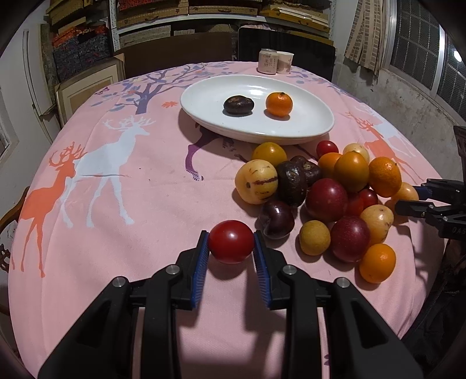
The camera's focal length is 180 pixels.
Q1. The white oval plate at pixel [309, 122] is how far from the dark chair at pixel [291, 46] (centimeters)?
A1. 156.5

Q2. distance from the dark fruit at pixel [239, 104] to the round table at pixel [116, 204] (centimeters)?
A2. 21.8

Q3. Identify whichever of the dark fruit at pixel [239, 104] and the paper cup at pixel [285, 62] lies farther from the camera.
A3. paper cup

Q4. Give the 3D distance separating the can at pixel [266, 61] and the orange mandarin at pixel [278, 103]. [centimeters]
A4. 36.6

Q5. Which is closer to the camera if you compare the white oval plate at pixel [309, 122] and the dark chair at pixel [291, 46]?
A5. white oval plate

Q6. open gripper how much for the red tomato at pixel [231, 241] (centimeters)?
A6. 2.9

